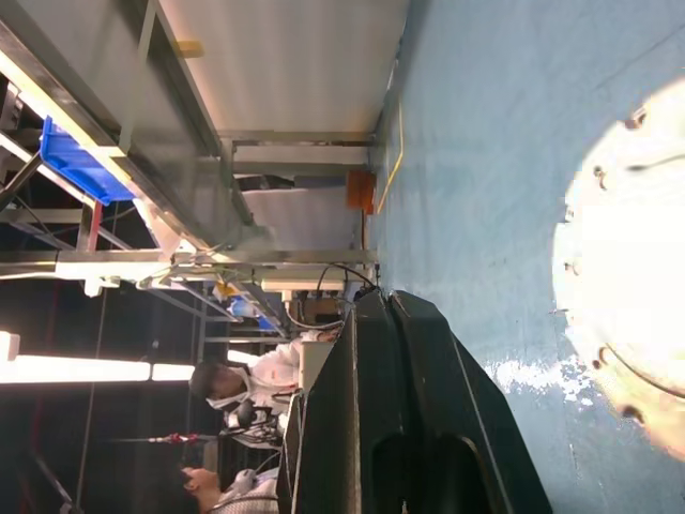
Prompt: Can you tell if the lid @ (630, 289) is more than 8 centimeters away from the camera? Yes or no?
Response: Yes

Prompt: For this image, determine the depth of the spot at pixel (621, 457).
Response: The depth is 19 centimeters.

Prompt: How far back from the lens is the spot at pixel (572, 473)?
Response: 22 centimeters or so.

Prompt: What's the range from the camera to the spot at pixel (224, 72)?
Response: The depth is 91 centimeters.

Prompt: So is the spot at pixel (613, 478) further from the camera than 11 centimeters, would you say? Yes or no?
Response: Yes

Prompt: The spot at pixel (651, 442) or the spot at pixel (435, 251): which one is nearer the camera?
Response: The spot at pixel (651, 442) is in front.

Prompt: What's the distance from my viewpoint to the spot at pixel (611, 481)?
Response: Roughly 19 centimeters.

